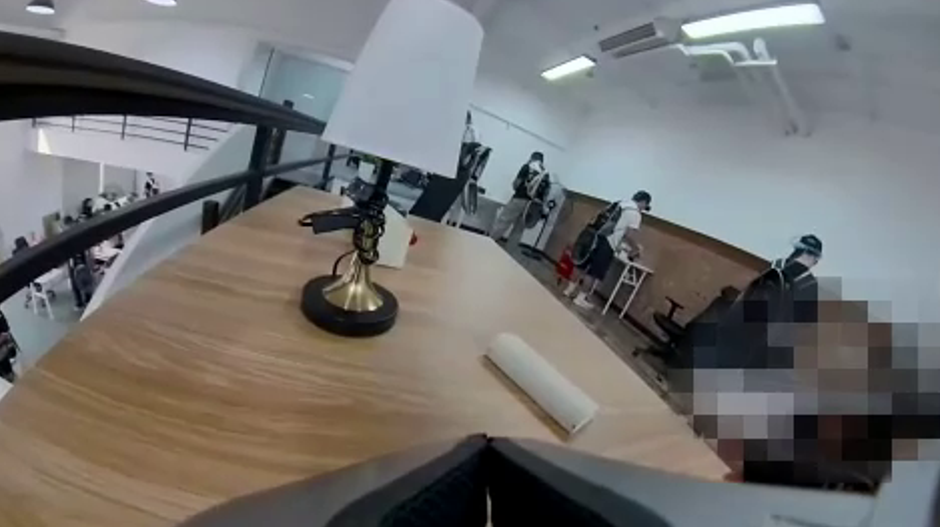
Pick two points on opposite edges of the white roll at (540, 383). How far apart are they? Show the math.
True size ≈ 16.6 cm
Opposite edges: (490, 341), (586, 423)
Size in the image = √((586 − 490)² + (423 − 341)²) = 126 px
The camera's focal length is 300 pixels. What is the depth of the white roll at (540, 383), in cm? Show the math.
Distance from the camera = focal length × true size / size in the image = 300 × 16.6 / 126 = 39.5 cm
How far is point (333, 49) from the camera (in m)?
3.795
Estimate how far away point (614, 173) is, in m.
4.276
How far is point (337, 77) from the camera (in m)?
4.146
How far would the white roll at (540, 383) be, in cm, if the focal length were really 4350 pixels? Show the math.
Distance from the camera = focal length × true size / size in the image = 4350 × 16.6 / 126 = 573.1 cm
